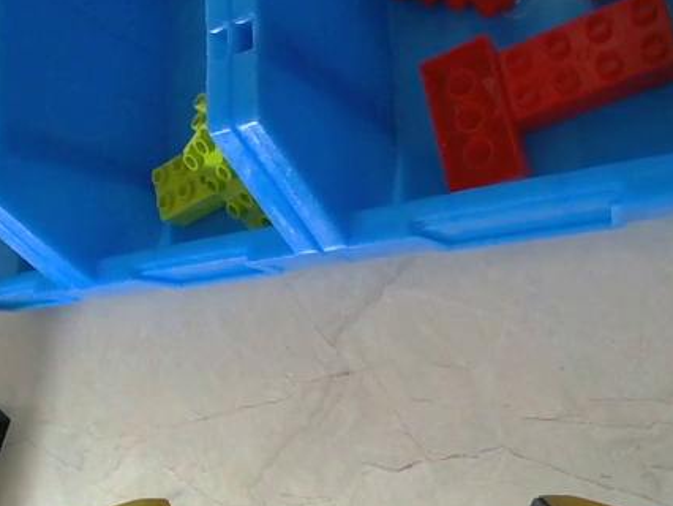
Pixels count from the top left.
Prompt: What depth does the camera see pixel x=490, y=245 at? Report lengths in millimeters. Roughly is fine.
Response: roughly 278 mm

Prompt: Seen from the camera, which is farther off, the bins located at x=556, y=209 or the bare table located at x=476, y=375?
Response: the bare table

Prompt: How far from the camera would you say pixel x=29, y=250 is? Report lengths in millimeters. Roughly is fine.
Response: roughly 309 mm

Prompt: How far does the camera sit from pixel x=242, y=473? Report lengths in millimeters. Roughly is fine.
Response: roughly 329 mm

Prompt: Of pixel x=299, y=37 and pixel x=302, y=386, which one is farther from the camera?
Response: pixel x=302, y=386

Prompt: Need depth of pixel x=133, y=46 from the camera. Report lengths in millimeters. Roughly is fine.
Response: roughly 374 mm

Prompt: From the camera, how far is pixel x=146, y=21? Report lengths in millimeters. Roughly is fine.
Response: roughly 386 mm

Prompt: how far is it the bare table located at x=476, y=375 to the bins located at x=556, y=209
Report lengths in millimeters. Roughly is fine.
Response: roughly 90 mm

